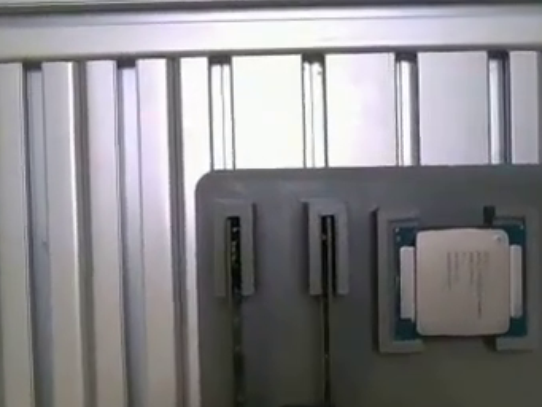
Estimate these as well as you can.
**Question:** How far is the ram located at x=325, y=306 from me, looking through this camera? Measure in cm. Number only.
**Answer:** 25.6

**Question:** Guess how far pixel x=212, y=97 is from the lens. Measure in cm. Number only.
**Answer:** 27.1

**Question:** Along the viewing direction, how far away is the slatted counter located at x=42, y=323? Measure in cm. Number only.
**Answer:** 26.6

**Question:** How far is the processor located at x=461, y=282 from where the picture was taken? Measure in cm. Number only.
**Answer:** 24.7

**Question:** What's the spatial distance between the slatted counter located at x=42, y=323 and the grey holder located at x=453, y=401? Measure in cm. Number only.
**Answer:** 17.8

**Question:** distance camera the grey holder located at x=453, y=401
Measure in cm. Number only.
**Answer:** 25.9

**Question:** how far apart the ram located at x=325, y=306 and the processor located at x=461, y=282
Measure in cm. Number only.
**Answer:** 5.5

**Question:** How far off is pixel x=429, y=228 from whoever took this picture? Measure in cm. Number only.
**Answer:** 25.0

